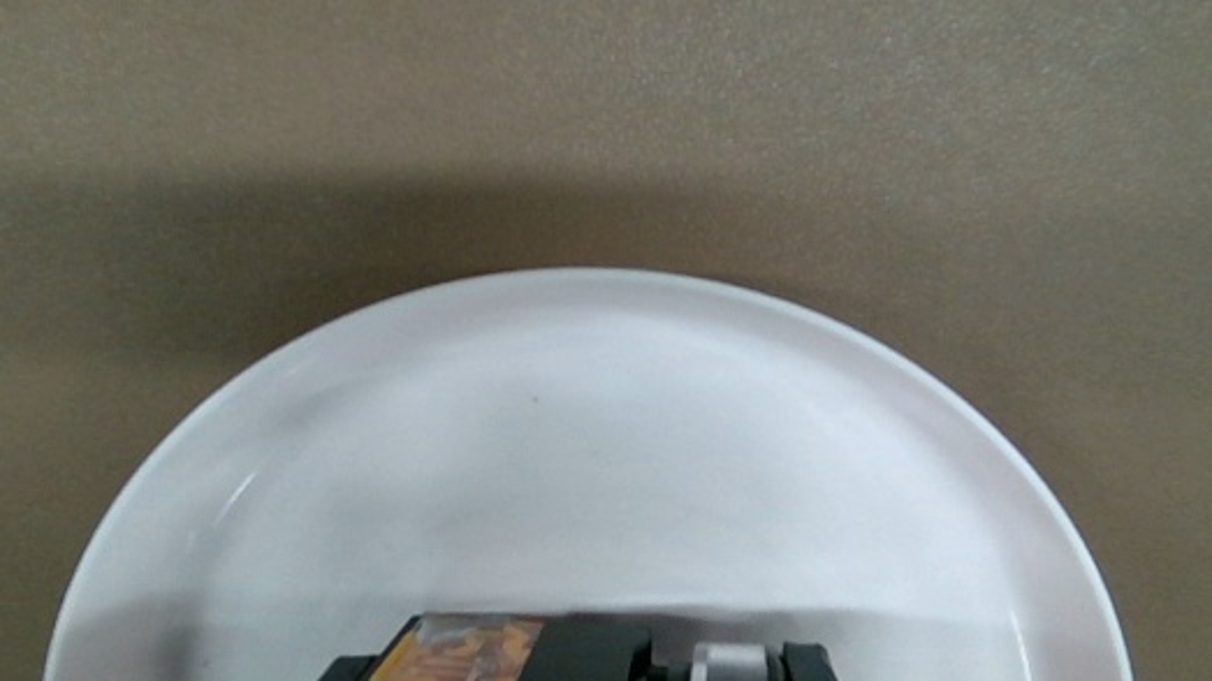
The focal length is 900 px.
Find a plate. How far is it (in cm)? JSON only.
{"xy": [689, 455], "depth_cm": 15.1}
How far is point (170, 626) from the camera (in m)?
0.157
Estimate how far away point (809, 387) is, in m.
0.143
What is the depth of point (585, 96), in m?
0.145
